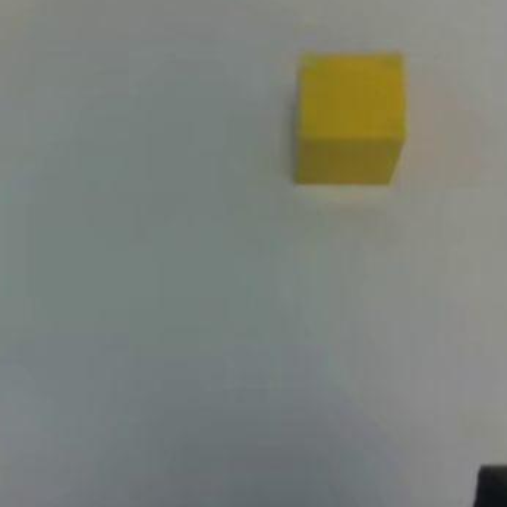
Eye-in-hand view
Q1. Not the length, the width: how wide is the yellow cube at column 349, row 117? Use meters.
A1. about 0.041 meters

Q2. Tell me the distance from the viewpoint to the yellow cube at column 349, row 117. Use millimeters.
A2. about 352 millimeters

